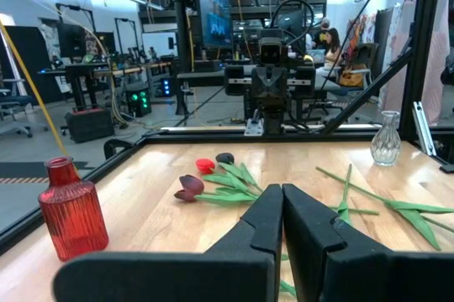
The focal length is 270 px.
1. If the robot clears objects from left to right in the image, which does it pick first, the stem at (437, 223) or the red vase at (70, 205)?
the red vase
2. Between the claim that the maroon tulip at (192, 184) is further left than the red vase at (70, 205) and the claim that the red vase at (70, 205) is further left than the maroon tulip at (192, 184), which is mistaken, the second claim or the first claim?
the first claim
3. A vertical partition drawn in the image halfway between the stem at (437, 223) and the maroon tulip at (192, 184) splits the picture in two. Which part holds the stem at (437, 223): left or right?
right
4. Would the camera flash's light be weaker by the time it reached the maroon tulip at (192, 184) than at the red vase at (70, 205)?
yes
